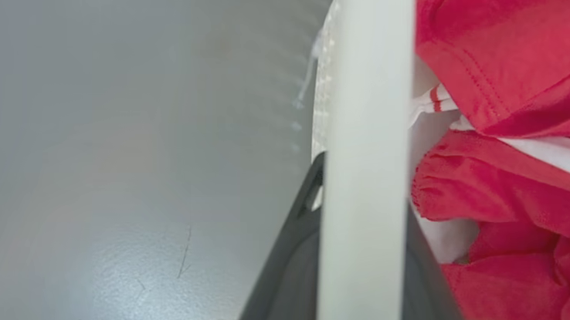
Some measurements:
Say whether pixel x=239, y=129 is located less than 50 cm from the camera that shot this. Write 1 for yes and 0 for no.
1

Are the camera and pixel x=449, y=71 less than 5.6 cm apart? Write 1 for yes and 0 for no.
0

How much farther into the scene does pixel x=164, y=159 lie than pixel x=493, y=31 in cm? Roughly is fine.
7 cm more distance.

